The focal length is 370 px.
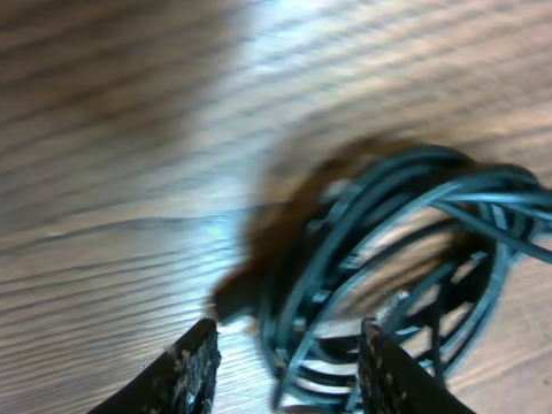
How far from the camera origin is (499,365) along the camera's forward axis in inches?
9.01

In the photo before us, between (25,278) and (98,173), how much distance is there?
4.8 cm

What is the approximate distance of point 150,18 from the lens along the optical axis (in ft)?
0.322

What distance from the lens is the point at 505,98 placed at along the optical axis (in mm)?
131

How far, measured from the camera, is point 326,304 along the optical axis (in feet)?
0.449

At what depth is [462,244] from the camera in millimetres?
162

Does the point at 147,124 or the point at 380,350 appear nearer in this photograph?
the point at 380,350

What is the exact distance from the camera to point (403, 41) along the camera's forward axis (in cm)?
11.4

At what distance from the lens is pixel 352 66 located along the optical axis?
0.115 meters

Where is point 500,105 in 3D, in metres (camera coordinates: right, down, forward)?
(0.082, -0.037, 0.132)

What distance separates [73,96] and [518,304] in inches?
8.98

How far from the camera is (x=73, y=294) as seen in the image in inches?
5.38

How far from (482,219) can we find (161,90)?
0.118m

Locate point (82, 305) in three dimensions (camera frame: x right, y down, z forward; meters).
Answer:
(-0.071, 0.036, 0.140)

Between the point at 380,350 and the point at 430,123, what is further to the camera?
the point at 430,123

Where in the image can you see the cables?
(406, 247)

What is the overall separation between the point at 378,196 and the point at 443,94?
0.042m

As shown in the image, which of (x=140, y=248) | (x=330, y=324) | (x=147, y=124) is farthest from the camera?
(x=330, y=324)
